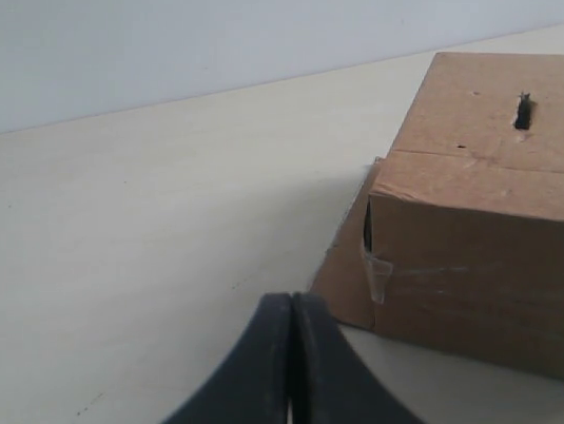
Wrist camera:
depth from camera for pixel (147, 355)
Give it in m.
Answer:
0.350 m.
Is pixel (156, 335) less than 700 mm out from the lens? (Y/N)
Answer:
Y.
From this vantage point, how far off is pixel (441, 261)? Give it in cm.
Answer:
26.5 cm.
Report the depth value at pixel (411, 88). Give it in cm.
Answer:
59.8 cm.
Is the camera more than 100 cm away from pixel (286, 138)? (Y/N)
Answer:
N.
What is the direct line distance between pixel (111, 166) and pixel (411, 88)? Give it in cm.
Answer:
34.9 cm.
